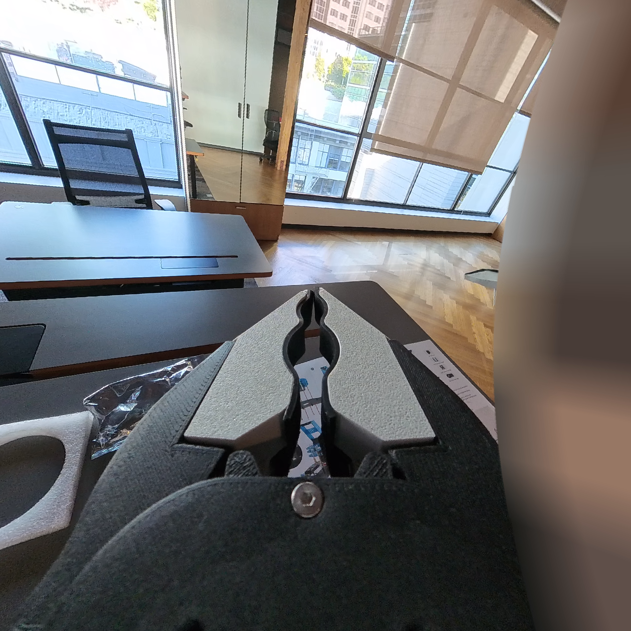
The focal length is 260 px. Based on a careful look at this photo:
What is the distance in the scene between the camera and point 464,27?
2.918 meters

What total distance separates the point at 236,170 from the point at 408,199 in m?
3.032

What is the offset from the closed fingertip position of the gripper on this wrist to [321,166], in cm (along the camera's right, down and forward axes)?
(7.7, -195.8, 335.0)

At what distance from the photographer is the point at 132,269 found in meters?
1.178

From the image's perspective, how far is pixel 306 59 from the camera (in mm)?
2679

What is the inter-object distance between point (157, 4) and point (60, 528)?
343.3 centimetres

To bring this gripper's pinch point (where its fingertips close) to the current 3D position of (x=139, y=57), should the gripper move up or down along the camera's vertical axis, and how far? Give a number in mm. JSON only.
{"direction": "up", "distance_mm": 2193}

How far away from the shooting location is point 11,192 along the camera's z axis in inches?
89.17

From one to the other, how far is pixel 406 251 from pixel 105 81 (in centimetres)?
367.8

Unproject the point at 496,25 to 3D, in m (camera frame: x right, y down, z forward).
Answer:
(2.073, -3.316, 3.027)

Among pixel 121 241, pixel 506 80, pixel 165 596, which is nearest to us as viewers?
pixel 165 596

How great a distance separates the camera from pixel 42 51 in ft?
6.709

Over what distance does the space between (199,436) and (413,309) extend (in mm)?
2816

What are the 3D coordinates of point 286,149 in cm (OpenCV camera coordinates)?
(-28.5, -161.4, 256.7)

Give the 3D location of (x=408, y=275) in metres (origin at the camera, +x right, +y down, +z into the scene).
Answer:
(1.158, -0.491, 3.280)

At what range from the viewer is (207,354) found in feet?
1.390

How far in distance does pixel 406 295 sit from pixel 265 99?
7.345ft

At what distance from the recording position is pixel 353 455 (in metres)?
0.073

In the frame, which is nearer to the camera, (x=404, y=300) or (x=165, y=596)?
(x=165, y=596)

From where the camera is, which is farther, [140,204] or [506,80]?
[506,80]

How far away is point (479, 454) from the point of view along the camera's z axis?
0.061m

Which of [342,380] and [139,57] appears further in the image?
[139,57]

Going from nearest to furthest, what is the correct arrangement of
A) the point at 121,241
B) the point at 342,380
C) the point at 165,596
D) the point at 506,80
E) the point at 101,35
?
1. the point at 165,596
2. the point at 342,380
3. the point at 121,241
4. the point at 101,35
5. the point at 506,80

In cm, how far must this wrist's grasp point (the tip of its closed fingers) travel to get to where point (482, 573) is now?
12.7

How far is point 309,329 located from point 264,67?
2.593 m

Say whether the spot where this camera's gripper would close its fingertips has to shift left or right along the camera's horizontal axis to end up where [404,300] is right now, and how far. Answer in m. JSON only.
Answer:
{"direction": "right", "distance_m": 0.936}

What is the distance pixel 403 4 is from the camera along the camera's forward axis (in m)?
2.600
